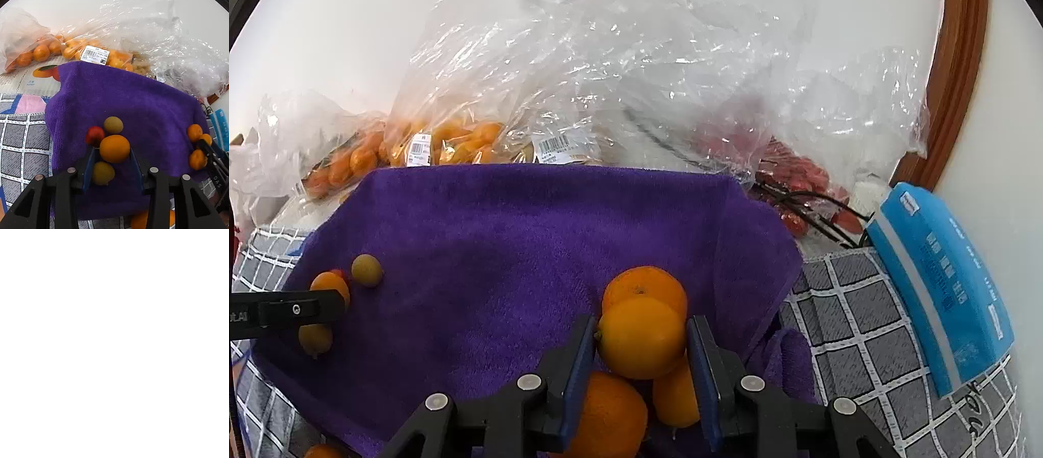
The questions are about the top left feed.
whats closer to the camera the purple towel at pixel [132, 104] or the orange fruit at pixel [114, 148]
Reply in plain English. The orange fruit is nearer the lens.
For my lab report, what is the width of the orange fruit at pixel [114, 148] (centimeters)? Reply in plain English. Maybe 3.2 centimetres.
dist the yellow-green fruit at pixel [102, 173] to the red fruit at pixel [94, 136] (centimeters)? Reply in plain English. ~4.2 centimetres
